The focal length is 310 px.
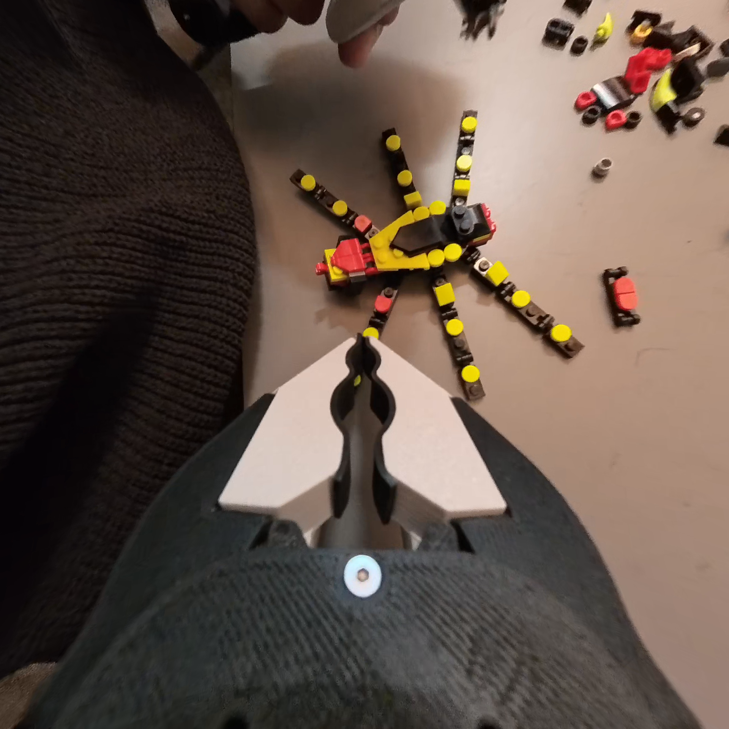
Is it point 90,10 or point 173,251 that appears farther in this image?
point 90,10

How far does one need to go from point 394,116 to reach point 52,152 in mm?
169

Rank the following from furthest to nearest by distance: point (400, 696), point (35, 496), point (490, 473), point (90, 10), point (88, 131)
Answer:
point (90, 10) > point (88, 131) > point (35, 496) > point (490, 473) > point (400, 696)

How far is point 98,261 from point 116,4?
0.176 m

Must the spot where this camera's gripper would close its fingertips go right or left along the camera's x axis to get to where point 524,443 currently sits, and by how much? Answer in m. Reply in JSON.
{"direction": "right", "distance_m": 0.076}

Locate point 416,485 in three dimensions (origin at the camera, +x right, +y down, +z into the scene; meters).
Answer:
(0.012, 0.027, 0.068)

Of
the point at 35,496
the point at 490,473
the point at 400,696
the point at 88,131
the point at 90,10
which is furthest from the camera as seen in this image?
the point at 90,10

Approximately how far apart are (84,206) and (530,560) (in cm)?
18.8

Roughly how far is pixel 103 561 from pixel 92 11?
10.70 inches

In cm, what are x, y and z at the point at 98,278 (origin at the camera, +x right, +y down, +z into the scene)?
(-9.8, -3.2, 11.2)

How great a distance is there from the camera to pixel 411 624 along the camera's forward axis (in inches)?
1.76

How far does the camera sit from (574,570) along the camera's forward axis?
0.054m

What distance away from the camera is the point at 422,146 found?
0.583 ft

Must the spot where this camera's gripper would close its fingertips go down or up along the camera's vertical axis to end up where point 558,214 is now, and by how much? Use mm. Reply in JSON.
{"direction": "up", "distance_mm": 64}

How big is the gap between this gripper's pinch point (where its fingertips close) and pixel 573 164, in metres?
0.145

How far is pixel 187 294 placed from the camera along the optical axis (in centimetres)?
13.9

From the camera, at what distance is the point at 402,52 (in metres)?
0.189

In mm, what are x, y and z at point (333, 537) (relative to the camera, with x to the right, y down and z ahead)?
(-15, 85, 151)

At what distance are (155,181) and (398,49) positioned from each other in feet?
0.554

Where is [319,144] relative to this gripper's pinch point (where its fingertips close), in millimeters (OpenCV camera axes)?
(-28, -121, 35)

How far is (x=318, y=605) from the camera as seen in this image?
0.047 m

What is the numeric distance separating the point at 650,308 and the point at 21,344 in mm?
253

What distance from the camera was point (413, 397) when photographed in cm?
9.4

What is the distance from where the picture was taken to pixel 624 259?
15.2cm

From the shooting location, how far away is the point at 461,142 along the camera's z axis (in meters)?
0.170

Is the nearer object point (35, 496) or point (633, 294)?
point (35, 496)

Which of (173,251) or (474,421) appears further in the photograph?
(173,251)
